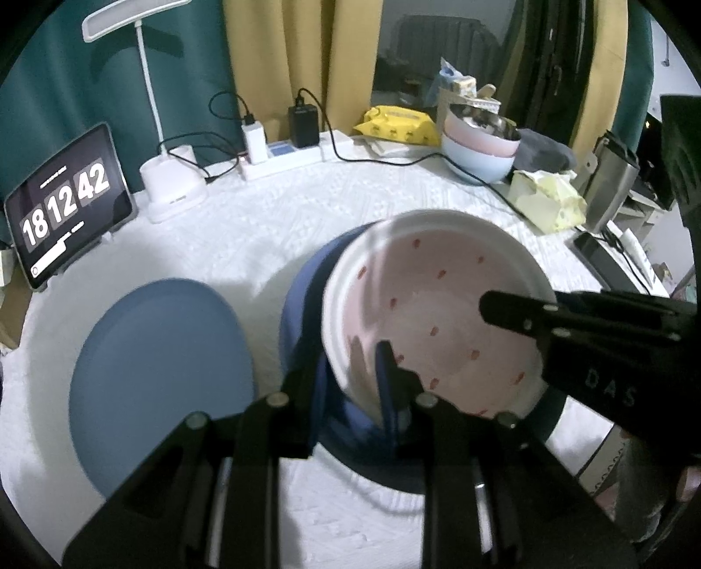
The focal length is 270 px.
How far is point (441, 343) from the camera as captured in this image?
15.4 cm

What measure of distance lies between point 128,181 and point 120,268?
0.193 metres

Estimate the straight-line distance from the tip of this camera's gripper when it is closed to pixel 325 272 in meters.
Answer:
0.045

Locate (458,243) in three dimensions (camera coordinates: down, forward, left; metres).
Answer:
(-0.023, 0.146, -0.063)

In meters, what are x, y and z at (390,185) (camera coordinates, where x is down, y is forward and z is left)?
(-0.136, 0.359, -0.059)

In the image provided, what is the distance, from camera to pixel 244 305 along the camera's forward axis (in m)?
0.232

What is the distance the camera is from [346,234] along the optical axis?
6.73 inches

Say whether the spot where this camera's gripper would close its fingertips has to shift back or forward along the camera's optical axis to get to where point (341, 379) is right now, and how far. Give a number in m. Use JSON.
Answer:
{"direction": "back", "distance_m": 0.036}

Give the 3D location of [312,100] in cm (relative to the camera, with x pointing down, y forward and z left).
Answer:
(-31.3, 38.3, 6.3)

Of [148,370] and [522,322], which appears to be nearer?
[522,322]

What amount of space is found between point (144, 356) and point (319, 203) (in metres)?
0.264

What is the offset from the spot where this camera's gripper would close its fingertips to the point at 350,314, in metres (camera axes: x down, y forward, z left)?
(-0.019, 0.001, -0.001)

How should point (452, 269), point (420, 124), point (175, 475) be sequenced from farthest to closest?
1. point (420, 124)
2. point (452, 269)
3. point (175, 475)

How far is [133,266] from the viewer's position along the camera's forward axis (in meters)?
0.256

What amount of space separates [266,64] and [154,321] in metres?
0.376

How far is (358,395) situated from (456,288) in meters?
0.097

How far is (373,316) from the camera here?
0.153 m

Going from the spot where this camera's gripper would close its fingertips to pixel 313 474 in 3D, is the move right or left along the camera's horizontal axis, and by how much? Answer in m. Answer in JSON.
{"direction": "left", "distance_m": 0.024}

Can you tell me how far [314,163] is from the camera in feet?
1.308

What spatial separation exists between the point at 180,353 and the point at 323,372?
0.154 m

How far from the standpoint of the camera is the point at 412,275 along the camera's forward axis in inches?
6.26

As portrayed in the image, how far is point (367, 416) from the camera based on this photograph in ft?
0.294

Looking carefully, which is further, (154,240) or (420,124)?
(420,124)

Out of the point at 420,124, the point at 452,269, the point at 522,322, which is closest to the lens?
the point at 522,322

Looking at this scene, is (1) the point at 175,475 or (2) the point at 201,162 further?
(2) the point at 201,162

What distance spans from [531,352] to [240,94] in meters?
0.489

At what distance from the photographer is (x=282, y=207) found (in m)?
0.324
